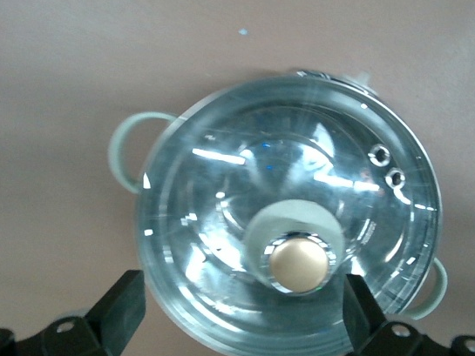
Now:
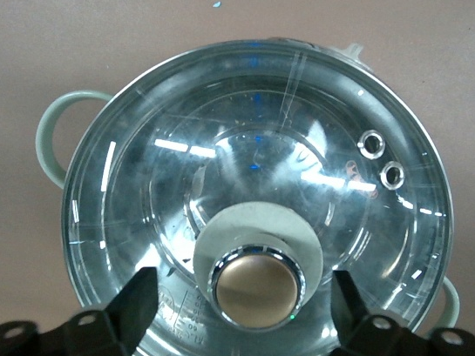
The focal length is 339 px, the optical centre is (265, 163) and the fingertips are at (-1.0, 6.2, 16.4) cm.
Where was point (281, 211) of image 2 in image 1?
[313, 206]
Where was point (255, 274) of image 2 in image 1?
[298, 252]
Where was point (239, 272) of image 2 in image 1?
[286, 252]
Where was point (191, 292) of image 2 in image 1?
[223, 276]
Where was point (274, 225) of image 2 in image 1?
[307, 217]
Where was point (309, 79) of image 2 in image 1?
[322, 101]
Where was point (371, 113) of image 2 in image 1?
[377, 128]
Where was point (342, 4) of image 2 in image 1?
[349, 32]
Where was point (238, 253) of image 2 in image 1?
[285, 238]
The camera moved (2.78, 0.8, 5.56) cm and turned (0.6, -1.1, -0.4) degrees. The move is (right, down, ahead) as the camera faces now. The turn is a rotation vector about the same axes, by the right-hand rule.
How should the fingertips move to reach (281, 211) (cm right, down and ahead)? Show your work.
Same point in image 1: (313, 206)
Lens distortion: small
With the camera's turn undone = (313, 206) rotated by (-0.6, 1.1, 0.4) degrees = (319, 210)
Parallax in x = 319 - 281 = 38 px
Pixels from centre = 319 - 265 = 54 px
Depth = (focal length * move right - pixels from centre * move ahead) / parallax = (339 * 2.78 - 54 * 5.56) / 38 = (942.42 - 300.24) / 38 = 642.18 / 38 = 16.9 cm
Right of the camera = (x - centre x) * depth / focal length = (281 - 265) * 16.9 / 339 = 0.8 cm
Down from the camera = (y - centre y) * depth / focal length = (211 - 163) * 16.9 / 339 = 2.4 cm
Offset = (right, down, depth) - fingertips = (0.8, 2.4, 16.9) - (-1.0, 6.2, 16.4) = (1.8, -3.8, 0.5) cm
Between the fingers? no
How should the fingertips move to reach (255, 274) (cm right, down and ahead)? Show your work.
Same point in image 1: (298, 252)
Lens distortion: small
With the camera's turn undone = (298, 252) rotated by (-0.6, 1.1, 0.4) degrees = (304, 256)
Parallax in x = 304 - 255 = 49 px
Pixels from centre = 304 - 265 = 39 px
Depth = (focal length * move right - pixels from centre * move ahead) / parallax = (339 * 2.78 - 39 * 5.56) / 49 = (942.42 - 216.84) / 49 = 725.58 / 49 = 14.8 cm
Right of the camera = (x - centre x) * depth / focal length = (255 - 265) * 14.8 / 339 = -0.4 cm
Down from the camera = (y - centre y) * depth / focal length = (274 - 163) * 14.8 / 339 = 4.8 cm
Offset = (right, down, depth) - fingertips = (-0.4, 4.8, 14.8) - (-1.0, 6.2, 16.4) = (0.6, -1.4, -1.6) cm
Between the fingers? maybe
